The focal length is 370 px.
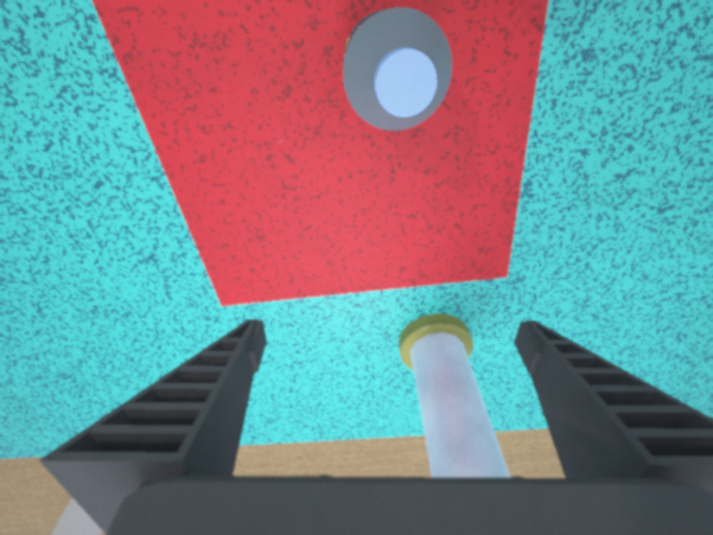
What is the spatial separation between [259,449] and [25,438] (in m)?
1.62

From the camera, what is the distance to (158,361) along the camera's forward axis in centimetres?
47.6

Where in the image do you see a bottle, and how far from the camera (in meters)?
(398,71), 0.176 meters

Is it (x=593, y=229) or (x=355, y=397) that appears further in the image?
(x=355, y=397)

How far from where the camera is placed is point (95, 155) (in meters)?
0.33

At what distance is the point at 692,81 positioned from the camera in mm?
300

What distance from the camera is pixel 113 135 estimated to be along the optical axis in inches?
12.42

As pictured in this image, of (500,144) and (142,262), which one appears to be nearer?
(500,144)

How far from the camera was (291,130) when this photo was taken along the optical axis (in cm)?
31.5

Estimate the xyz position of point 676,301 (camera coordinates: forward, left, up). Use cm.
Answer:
(43.5, -38.0, -4.1)

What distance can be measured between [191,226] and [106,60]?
0.485 feet

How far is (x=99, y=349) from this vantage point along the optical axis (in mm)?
461

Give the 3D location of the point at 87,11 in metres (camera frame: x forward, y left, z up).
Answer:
(0.266, 0.196, 0.186)

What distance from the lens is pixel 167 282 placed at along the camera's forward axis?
0.41 metres

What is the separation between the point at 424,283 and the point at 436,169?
13.2cm

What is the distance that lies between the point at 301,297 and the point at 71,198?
241 mm

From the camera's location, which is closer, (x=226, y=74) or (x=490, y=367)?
(x=226, y=74)

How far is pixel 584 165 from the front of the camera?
0.34m
